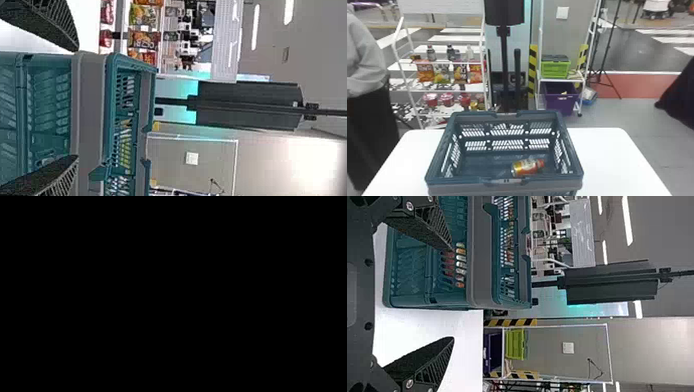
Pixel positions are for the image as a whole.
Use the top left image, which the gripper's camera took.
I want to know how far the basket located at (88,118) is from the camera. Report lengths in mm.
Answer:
300 mm.
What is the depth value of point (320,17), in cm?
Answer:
317.7 cm.
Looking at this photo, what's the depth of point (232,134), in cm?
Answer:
222.9 cm.
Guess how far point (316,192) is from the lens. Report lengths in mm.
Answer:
2164 mm.
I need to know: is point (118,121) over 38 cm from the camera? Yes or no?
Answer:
Yes.
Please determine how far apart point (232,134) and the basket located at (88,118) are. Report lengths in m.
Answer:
2.086 m.
